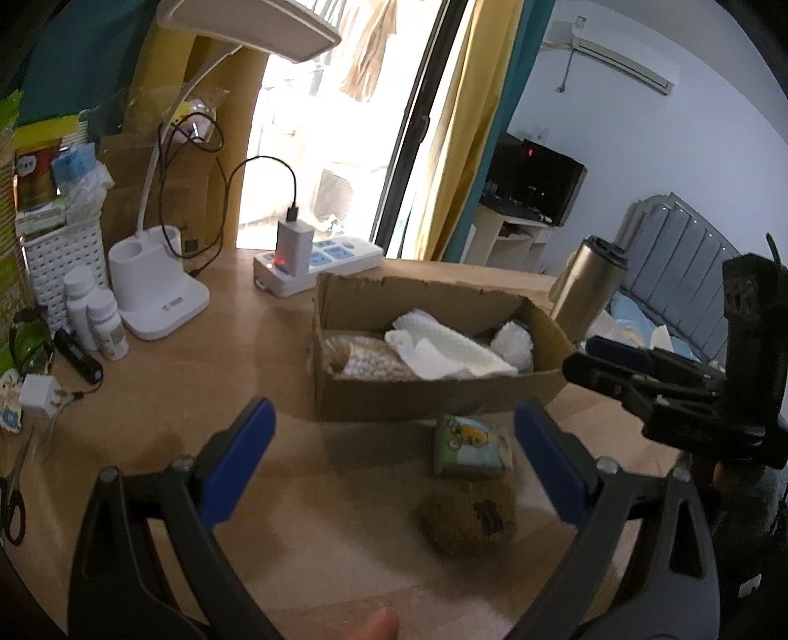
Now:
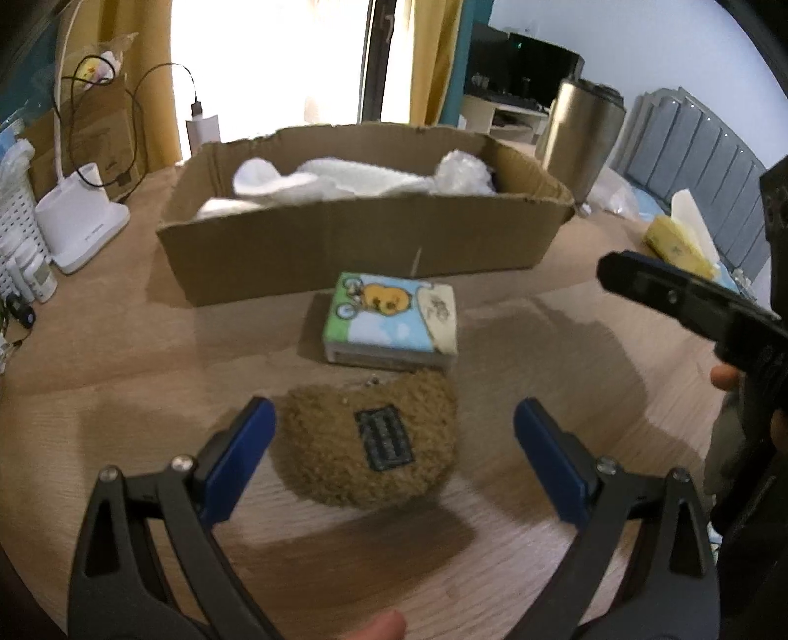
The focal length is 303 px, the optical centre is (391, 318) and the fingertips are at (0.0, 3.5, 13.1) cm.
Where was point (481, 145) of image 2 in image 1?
[519, 304]
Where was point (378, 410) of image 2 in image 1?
[483, 503]
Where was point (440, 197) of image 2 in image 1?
[516, 377]
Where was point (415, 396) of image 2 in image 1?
[498, 494]
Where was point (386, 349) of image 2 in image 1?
[477, 467]
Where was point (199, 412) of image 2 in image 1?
[345, 507]
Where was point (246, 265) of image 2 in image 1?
[383, 406]
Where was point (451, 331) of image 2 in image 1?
[510, 456]
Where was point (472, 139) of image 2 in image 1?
[516, 300]
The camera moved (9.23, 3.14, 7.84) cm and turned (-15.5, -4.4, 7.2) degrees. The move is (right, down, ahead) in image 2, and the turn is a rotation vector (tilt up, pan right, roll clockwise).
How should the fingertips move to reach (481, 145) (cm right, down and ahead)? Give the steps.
In image 1: (519, 304)
Lens distortion: noticeable, but triangulation still works here
Corrected for the turn = (519, 304) rotated by (15.5, 4.4, -7.2) degrees = (548, 197)
Shift in x = 548 - 481 = 67 px
Pixels from centre = 548 - 391 = 157 px
Depth = (focal length * move right - pixels from centre * move ahead) / shift = (303 * 9.23 - 157 * 7.84) / 67 = (2796.69 - 1230.88) / 67 = 1565.81 / 67 = 23.4 cm
Right of the camera: about 8.2 cm
Down from the camera: about -15.7 cm
Offset = (right, down, depth) - fingertips = (8.2, -15.7, 23.4) - (0.0, 3.5, 13.1) = (8.2, -19.2, 10.3) cm
If I closed now, would that point be between the fingertips? no
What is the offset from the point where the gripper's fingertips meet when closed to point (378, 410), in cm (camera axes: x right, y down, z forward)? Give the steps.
In image 1: (483, 503)
Lens distortion: too large to triangulate
Depth by eye: about 10.8 cm
Right of the camera = (x - centre x) * depth / focal length = (378 - 391) * 10.8 / 303 = -0.5 cm
Down from the camera = (y - centre y) * depth / focal length = (410 - 318) * 10.8 / 303 = 3.3 cm
Offset = (right, down, depth) - fingertips = (-0.5, 3.3, 10.8) - (0.0, 3.5, 13.1) = (-0.5, -0.2, -2.3) cm
If I closed now, would that point be between the fingertips? yes
